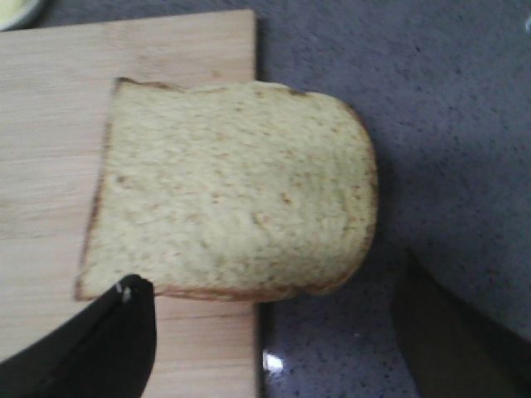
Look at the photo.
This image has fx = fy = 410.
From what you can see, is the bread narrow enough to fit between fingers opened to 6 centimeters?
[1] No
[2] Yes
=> 1
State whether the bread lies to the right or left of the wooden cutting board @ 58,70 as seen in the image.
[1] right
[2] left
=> 1
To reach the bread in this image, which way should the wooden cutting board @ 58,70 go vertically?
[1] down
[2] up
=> 1
